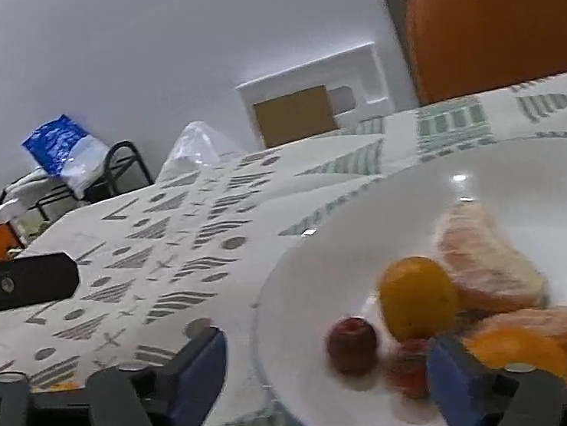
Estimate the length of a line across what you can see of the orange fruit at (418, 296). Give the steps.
True span ≈ 3.2 cm
Endpoints: (380, 307), (455, 287)
Span in pixels = √((455 − 380)² + (307 − 287)²) = 78 px
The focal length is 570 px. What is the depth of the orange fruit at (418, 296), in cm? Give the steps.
Depth = focal length × true span ÷ span in pixels = 570 × 3.2 ÷ 78 = 23.4 cm
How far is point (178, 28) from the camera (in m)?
1.732
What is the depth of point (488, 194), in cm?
29.9
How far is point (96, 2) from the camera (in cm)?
173.2
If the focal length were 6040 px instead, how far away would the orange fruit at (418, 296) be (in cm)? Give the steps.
Depth = focal length × true span ÷ span in pixels = 6040 × 3.2 ÷ 78 = 247.8 cm
